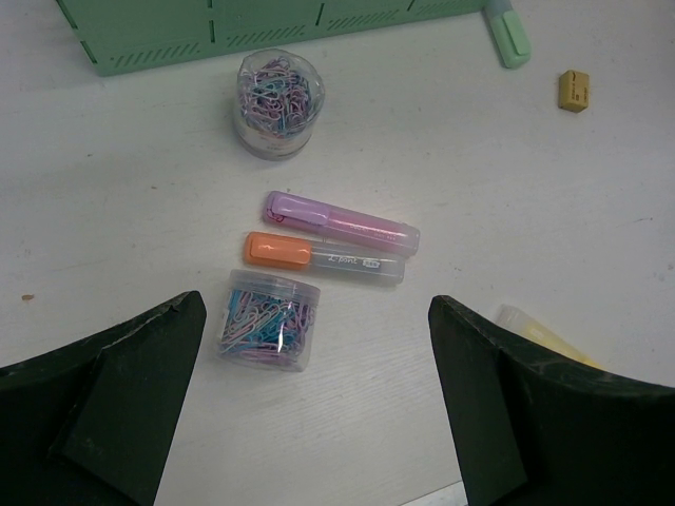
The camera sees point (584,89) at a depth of 0.371 meters.
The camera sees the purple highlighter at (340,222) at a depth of 0.301 meters.
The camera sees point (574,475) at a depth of 0.064 meters.
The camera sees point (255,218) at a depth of 0.302 meters.
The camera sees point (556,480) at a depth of 0.069 meters.
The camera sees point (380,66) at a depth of 0.341 meters.
